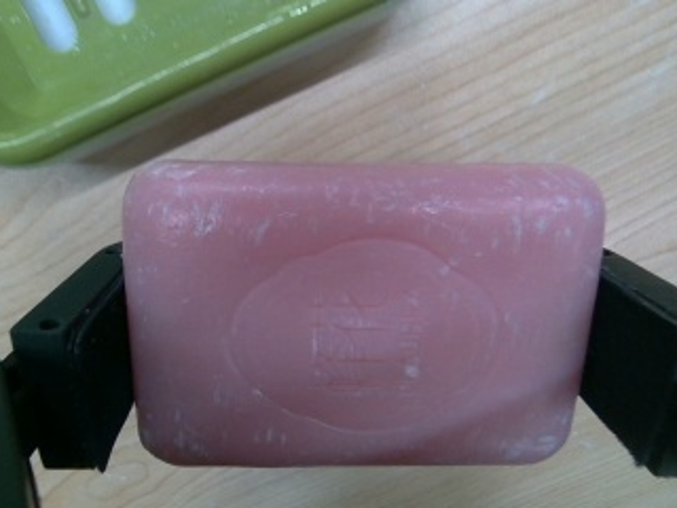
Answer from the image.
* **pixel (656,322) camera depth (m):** 0.069
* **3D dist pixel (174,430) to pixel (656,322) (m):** 0.075
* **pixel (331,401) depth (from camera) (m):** 0.073
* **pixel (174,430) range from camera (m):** 0.074
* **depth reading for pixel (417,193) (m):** 0.067
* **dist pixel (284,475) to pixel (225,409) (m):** 0.111
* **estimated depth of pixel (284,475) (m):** 0.168
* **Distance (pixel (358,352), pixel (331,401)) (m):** 0.009
